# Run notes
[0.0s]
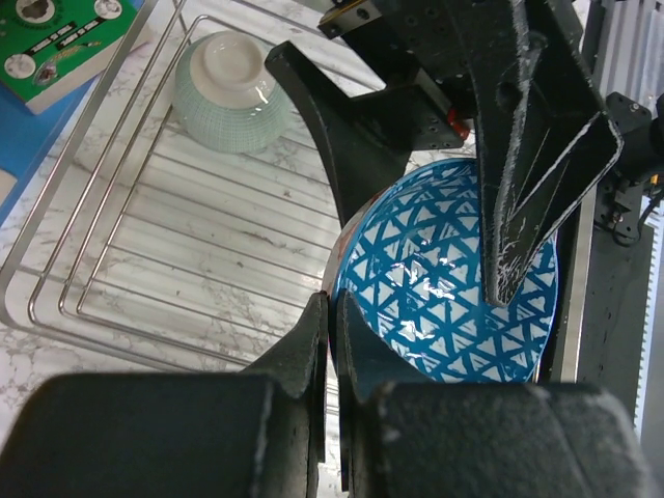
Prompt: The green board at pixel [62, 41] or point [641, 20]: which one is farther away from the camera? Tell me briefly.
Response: Probably point [641, 20].

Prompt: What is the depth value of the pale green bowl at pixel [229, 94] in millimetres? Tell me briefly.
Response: Looks like 331 millimetres.

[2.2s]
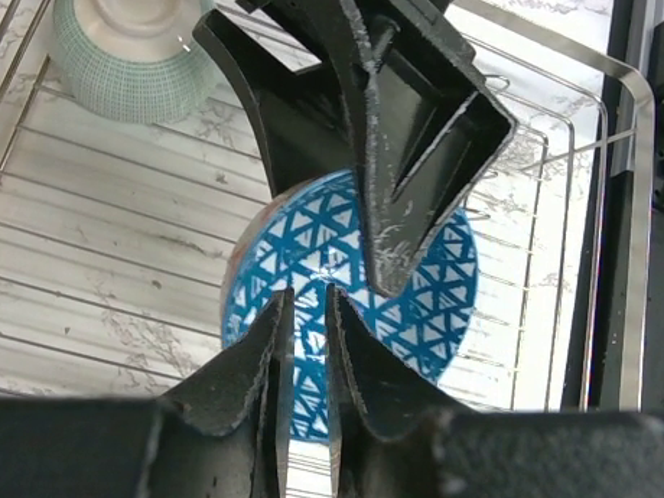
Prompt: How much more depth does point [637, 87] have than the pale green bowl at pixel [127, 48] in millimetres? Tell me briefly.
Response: by 77 millimetres

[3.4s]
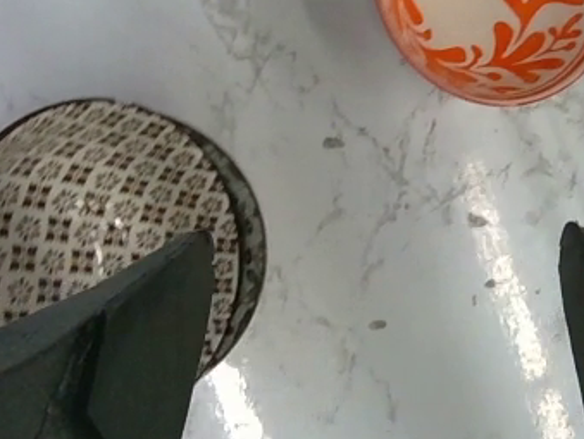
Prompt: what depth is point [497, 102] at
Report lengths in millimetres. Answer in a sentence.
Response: I'd say 280 millimetres.

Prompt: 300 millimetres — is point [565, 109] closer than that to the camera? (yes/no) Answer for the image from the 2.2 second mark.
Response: No

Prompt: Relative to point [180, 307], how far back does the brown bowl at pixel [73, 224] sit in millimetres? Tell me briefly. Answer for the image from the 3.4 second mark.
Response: 161 millimetres farther.

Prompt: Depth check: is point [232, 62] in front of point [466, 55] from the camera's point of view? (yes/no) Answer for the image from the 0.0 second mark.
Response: No

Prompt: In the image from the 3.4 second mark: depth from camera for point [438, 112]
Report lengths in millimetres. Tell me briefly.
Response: 338 millimetres from the camera.

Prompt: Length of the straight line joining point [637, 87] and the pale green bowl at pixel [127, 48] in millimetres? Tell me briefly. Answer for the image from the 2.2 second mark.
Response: Around 334 millimetres.

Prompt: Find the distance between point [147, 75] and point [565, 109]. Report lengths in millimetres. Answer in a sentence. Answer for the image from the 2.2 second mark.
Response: That's roughly 365 millimetres.

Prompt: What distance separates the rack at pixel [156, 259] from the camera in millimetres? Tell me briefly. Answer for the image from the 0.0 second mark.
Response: Close to 362 millimetres.

